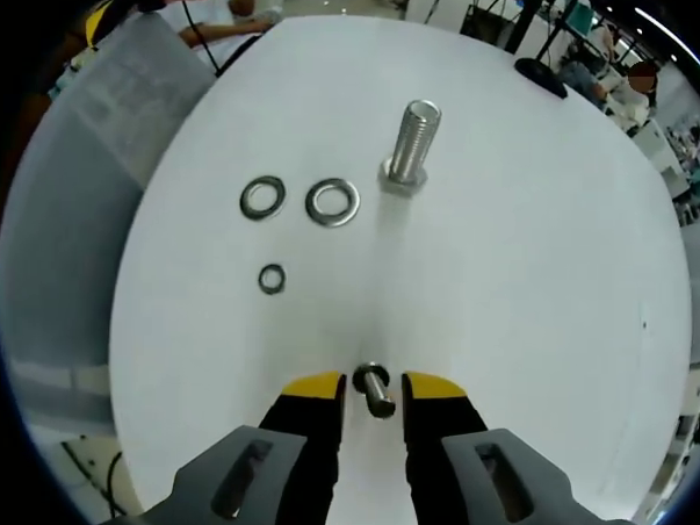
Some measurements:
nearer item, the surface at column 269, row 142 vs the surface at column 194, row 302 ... the surface at column 194, row 302
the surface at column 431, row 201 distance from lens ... 6.3 inches
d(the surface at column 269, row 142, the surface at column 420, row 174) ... 4.8 inches
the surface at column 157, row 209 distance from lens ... 6.4 inches
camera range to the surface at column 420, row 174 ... 6.0 inches
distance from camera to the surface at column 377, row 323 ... 5.5 inches
